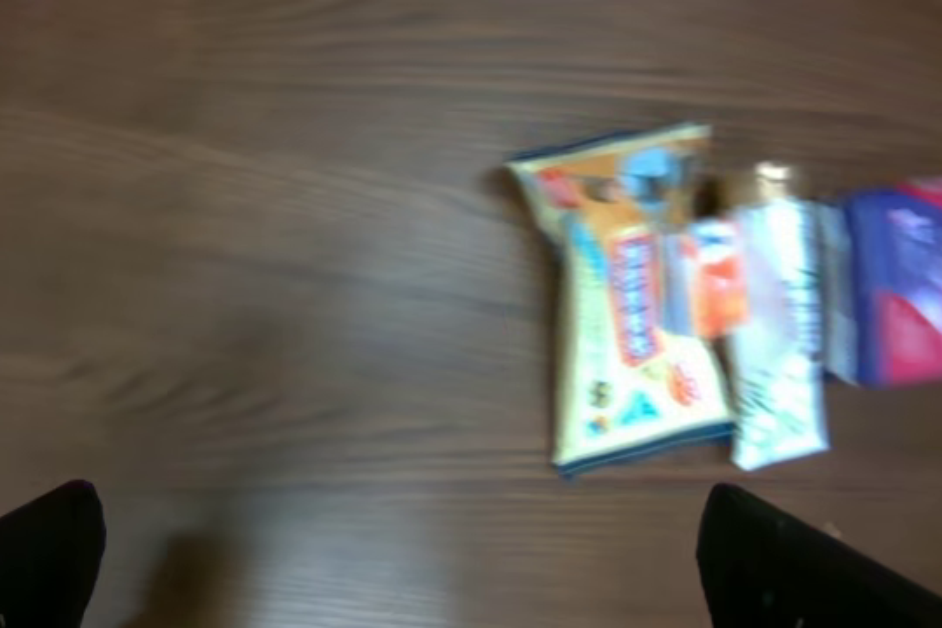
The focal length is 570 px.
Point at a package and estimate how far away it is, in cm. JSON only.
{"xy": [885, 264], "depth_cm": 37.0}
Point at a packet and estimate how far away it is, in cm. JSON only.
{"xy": [606, 185], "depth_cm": 34.7}
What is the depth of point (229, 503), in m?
0.388
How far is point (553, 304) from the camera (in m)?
0.406
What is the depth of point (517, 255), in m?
0.402
